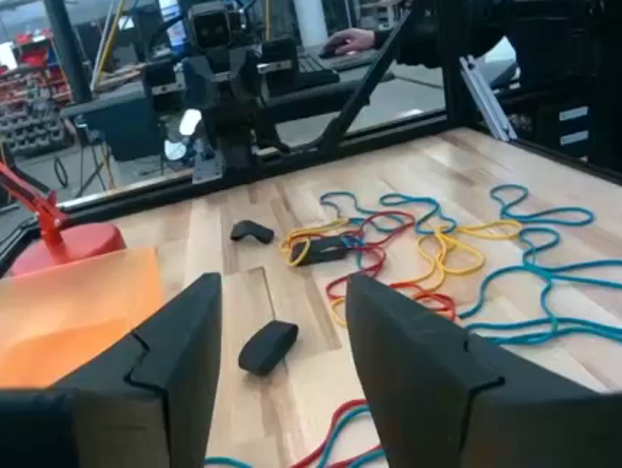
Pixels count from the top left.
The small black block at 265,349 length? Measure in m. Roughly is fine. Answer in JSON.
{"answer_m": 0.04}
The small black block at 265,349 is how far from the camera? Measure in m. Roughly is fine. Answer in JSON.
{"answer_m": 0.30}
Quick one: is the small black block at 265,349 under 0.057 meters wide? Answer in JSON.
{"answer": true}
the depth at the orange bin? Measure in m. Roughly is fine. Answer in JSON.
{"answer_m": 0.39}
